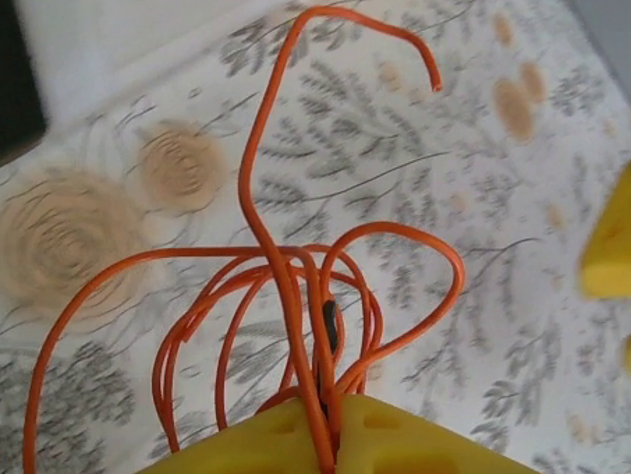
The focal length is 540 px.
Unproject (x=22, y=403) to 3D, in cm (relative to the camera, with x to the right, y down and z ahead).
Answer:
(-6.9, 3.9, 12.8)

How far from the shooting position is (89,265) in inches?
5.69

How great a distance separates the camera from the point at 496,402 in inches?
9.50

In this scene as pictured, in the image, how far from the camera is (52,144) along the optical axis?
0.14 meters

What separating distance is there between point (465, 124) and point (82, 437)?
224 mm

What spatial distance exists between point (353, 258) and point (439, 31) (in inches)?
5.84

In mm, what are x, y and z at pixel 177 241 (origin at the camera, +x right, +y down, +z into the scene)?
(-41, 1, 162)

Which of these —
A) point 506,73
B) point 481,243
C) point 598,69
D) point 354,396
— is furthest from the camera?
point 598,69

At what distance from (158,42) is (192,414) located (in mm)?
100

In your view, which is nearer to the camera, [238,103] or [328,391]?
[328,391]

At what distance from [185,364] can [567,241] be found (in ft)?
0.82

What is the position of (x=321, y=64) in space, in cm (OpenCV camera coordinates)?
(0.2, -7.0, 21.9)

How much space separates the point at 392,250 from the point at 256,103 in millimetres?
79

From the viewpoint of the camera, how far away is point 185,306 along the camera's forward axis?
159mm

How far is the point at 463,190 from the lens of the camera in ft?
0.86

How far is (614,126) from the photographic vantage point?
415 millimetres

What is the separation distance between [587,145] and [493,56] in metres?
0.11

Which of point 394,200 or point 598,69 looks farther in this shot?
point 598,69

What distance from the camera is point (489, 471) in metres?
0.07

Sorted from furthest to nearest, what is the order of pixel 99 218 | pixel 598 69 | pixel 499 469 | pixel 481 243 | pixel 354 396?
pixel 598 69 → pixel 481 243 → pixel 99 218 → pixel 354 396 → pixel 499 469

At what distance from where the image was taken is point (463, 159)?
26.9 centimetres

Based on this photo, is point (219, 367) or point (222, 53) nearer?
point (219, 367)

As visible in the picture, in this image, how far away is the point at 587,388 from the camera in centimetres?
29.3
